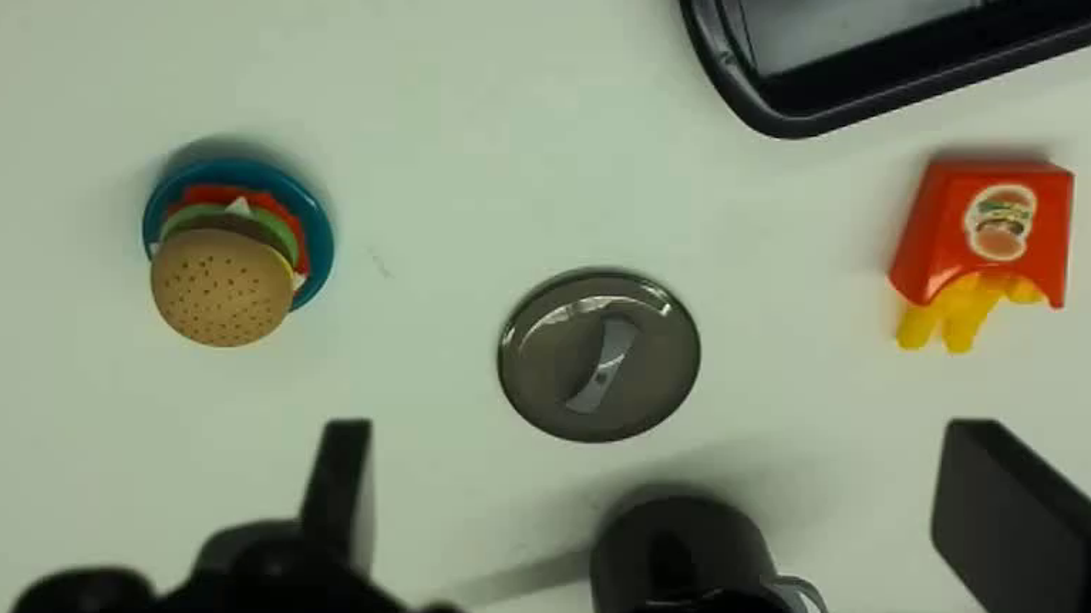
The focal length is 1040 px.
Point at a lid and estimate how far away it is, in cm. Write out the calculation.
Pixel: (602, 340)
Edges: (498, 356), (699, 356)
Apparent span = 699 - 498 = 201 px
Real span ≈ 11.2 cm
Distance from the camera = focal length × real span / apparent span = 1040 × 11.2 / 201 = 58.0 cm
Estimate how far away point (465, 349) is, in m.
0.590
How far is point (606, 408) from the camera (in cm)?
60.1
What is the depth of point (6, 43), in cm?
50.4
